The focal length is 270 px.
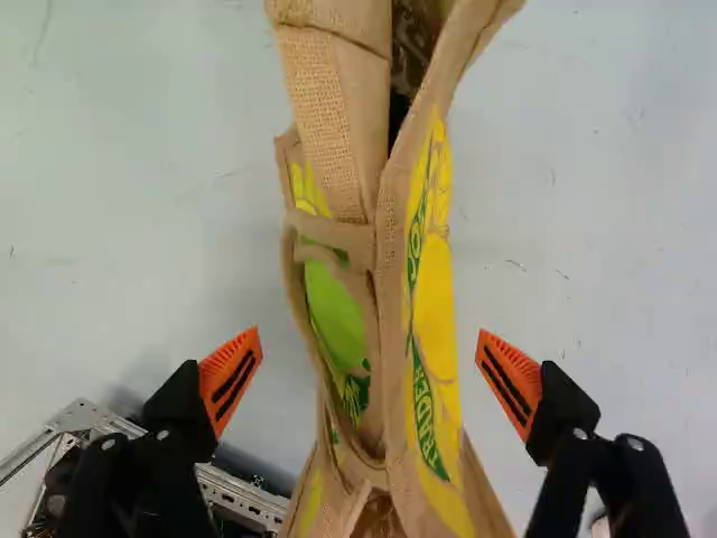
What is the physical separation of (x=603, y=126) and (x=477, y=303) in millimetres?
316

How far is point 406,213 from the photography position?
0.13m

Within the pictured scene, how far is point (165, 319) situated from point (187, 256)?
121 mm

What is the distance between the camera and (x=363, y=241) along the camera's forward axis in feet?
0.40

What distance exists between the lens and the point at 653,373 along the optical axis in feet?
1.68

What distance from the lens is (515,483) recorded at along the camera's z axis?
1.890ft

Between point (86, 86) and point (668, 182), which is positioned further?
point (668, 182)

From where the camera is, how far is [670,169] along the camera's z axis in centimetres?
40.5

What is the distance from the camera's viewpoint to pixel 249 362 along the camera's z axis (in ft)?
0.53

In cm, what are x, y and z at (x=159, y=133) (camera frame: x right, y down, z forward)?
(-29.0, -20.2, 36.5)

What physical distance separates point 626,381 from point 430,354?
520 mm

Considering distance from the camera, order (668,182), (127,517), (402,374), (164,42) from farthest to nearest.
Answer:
(668,182)
(164,42)
(402,374)
(127,517)

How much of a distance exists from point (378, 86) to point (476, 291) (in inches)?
15.29

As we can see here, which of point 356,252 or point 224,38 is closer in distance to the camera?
point 356,252

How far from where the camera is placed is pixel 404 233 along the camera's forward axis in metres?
0.14

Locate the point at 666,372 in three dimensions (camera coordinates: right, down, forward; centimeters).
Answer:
(58.9, 18.4, 51.5)

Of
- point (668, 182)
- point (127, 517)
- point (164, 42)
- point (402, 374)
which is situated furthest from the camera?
point (668, 182)

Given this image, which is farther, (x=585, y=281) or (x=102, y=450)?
(x=585, y=281)

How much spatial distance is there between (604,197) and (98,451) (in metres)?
0.60

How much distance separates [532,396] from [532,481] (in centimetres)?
66.0

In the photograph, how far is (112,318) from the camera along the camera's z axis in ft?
1.43

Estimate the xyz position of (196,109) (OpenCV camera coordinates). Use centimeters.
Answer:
(-23.5, -23.1, 35.9)

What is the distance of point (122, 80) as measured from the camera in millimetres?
344
